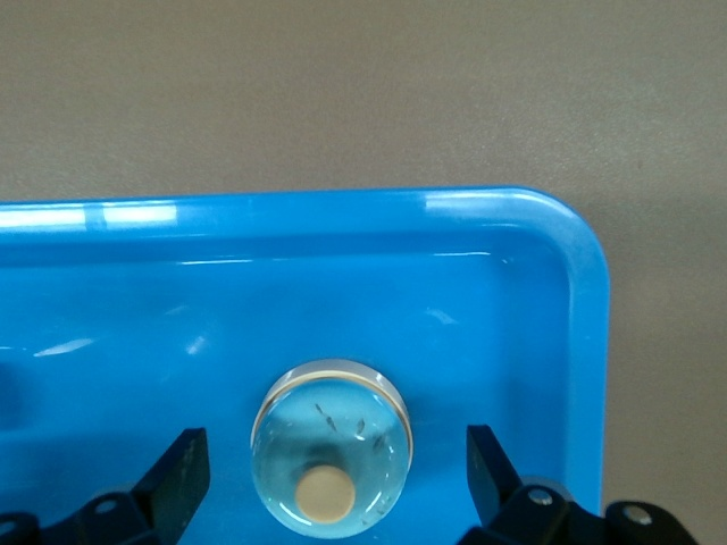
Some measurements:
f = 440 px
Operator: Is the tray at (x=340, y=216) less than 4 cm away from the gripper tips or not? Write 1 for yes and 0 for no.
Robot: 0
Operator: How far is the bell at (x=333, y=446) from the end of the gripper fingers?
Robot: Approx. 1.4 cm.
